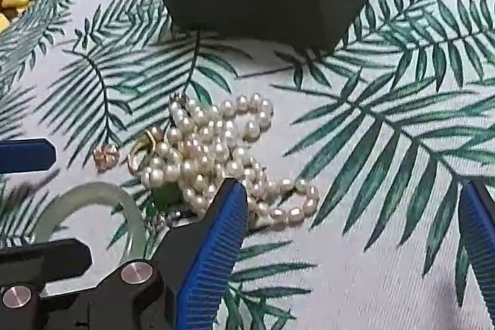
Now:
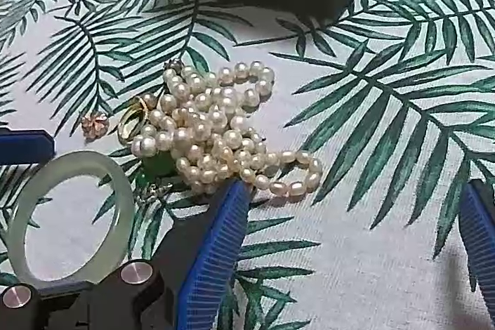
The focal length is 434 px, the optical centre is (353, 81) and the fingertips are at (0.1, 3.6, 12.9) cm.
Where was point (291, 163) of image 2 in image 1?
[290, 190]
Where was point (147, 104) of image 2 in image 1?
[155, 137]
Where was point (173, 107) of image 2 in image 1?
[179, 139]
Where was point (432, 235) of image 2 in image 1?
[421, 255]
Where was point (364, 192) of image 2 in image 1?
[358, 215]
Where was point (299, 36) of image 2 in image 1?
[296, 67]
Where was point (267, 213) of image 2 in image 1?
[268, 237]
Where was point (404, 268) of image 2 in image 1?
[395, 286]
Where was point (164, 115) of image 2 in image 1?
[171, 147]
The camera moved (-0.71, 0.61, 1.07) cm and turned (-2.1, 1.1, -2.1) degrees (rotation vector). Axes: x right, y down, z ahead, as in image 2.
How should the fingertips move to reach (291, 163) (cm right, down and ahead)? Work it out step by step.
Same point in image 1: (290, 190)
Lens distortion: small
Corrected for the turn = (290, 190) rotated by (2.1, -1.1, 2.1) degrees = (278, 171)
Parallax in x = 278 - 291 = -13 px
Pixels from centre = 278 - 353 = -75 px
Depth = (focal length · move right - pixels from centre · move ahead) / parallax = (434 · (-0.71) - (-75) · 1.07) / (-13) = (-308.14 - (-80.25)) / (-13) = -227.89 / (-13) = 17.5 cm
Right of the camera = (x - centre x) · depth / focal length = (291 - 353) · 17.5 / 434 = -2.5 cm
Down from the camera = (y - centre y) · depth / focal length = (163 - 81) · 17.5 / 434 = 3.3 cm
From the fingertips = (right, down, depth) - fingertips = (-2.5, 3.3, 17.5) - (0.1, 3.6, 12.9) = (-2.6, -0.3, 4.6) cm
Between the fingers? no
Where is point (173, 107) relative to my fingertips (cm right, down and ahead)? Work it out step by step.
Same point in image 1: (179, 139)
Lens distortion: too large to triangulate
Depth by eye ≈ 18.2 cm
Right of the camera ≈ -8.0 cm
Down from the camera ≈ 1.2 cm
From the fingertips = (right, down, depth) - fingertips = (-8.0, 1.2, 18.2) - (0.1, 3.6, 12.9) = (-8.1, -2.4, 5.3) cm
Between the fingers? no
